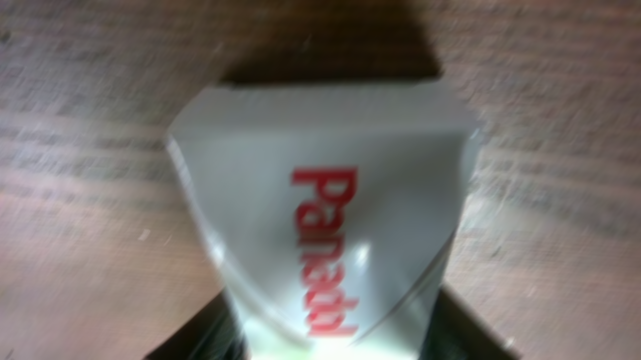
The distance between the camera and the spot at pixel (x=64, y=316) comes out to 13.2 cm.
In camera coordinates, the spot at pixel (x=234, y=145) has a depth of 5.3 cm.
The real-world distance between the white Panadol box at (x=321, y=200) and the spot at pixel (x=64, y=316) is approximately 13.8 cm.
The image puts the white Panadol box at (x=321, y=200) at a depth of 5.7 cm.
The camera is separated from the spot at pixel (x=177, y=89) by 7.4 cm.
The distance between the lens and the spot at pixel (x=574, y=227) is 9.0 cm.
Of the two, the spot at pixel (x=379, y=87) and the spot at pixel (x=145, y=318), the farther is the spot at pixel (x=145, y=318).
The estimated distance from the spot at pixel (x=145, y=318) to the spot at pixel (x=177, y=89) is 10.1 cm.
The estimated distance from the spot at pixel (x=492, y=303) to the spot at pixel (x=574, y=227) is 3.8 cm.
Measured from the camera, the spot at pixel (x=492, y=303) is 11.1 cm away.
